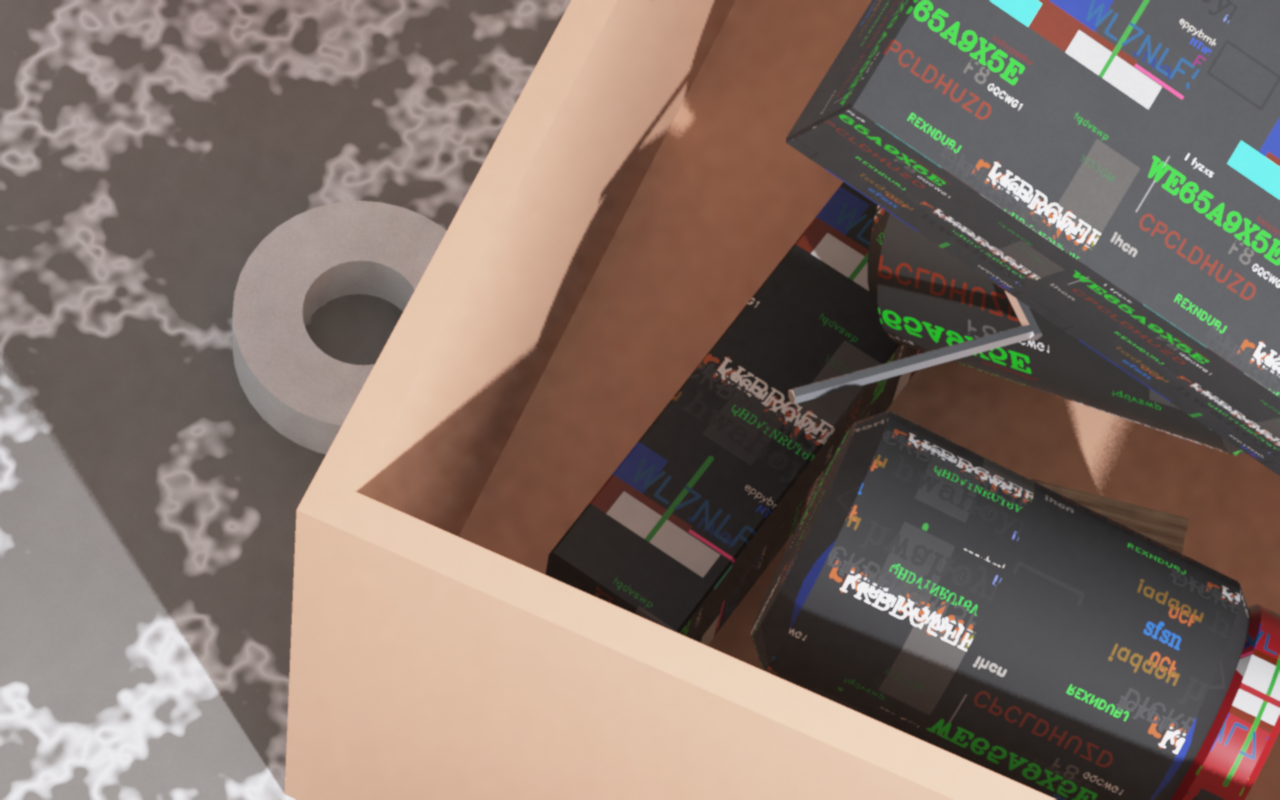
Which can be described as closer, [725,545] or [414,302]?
[414,302]

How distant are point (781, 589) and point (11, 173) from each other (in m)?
0.29

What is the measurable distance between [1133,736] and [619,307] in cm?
23.9

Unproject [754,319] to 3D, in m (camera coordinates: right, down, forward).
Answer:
(0.030, -0.021, 1.147)

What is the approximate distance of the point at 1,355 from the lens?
1179 millimetres

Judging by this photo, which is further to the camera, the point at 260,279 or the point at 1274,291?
the point at 260,279

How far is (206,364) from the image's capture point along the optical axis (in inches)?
46.60

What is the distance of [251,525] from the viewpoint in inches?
45.78

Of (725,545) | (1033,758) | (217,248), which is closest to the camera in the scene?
(1033,758)

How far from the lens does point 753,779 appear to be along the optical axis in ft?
3.27

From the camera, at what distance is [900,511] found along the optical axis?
1.02 meters

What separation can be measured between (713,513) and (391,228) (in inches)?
5.22

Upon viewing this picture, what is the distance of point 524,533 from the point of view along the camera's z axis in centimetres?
116.6

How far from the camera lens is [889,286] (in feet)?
3.63

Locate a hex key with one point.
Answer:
(924, 359)

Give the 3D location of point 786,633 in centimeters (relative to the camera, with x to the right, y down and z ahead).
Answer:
(3.5, 5.5, 103.0)

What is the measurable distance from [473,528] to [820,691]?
0.15 meters

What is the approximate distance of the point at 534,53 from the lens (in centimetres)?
123.8
